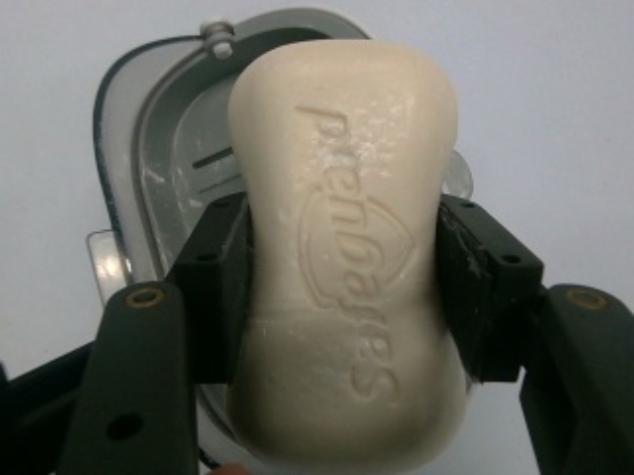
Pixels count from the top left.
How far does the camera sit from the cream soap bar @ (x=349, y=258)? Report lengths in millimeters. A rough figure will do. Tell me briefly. I'd estimate 81 mm.
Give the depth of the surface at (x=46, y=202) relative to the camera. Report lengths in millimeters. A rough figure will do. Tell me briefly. Depth: 166 mm.
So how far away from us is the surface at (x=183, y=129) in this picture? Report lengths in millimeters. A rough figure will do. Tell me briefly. Around 137 mm.
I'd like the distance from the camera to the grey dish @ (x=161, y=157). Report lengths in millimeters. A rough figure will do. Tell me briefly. Roughly 134 mm.
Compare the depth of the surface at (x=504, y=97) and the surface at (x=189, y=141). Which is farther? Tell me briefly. the surface at (x=504, y=97)
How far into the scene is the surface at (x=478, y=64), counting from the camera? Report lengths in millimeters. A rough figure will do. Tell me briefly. 172 mm from the camera.
